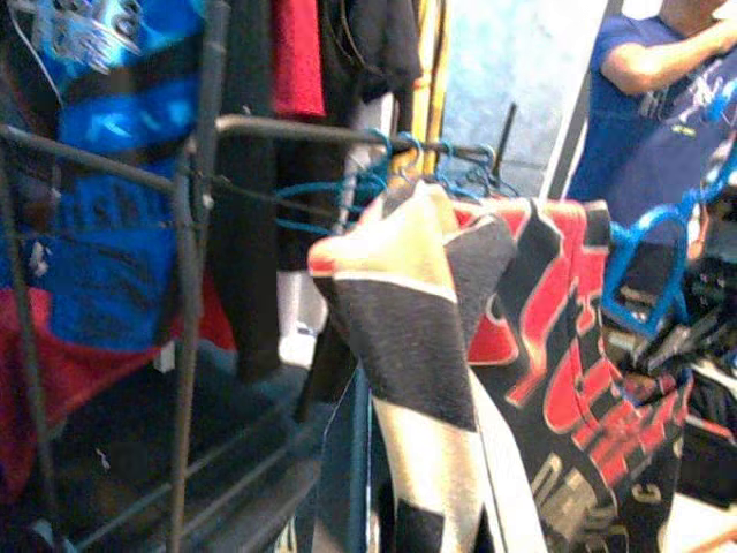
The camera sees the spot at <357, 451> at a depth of 2.9 in.
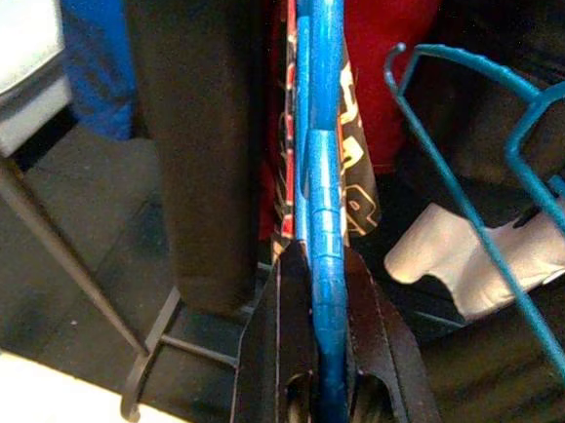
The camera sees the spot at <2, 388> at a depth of 33.3 in.
